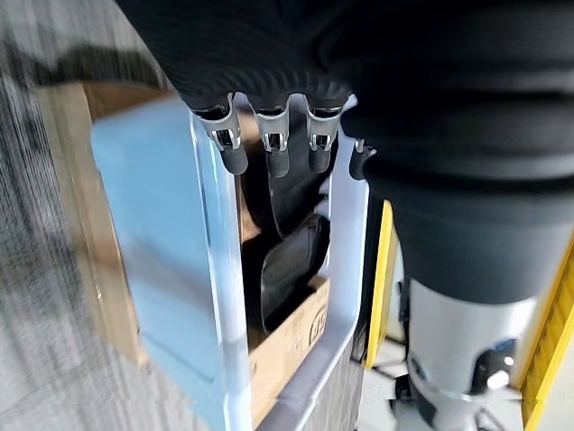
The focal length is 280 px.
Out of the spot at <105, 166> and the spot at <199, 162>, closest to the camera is the spot at <199, 162>.
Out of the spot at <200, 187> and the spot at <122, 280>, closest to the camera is the spot at <200, 187>.
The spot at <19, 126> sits 44.8cm from the camera.
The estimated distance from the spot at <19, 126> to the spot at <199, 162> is 37.9cm.
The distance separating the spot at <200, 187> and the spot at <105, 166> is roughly 21.4cm.
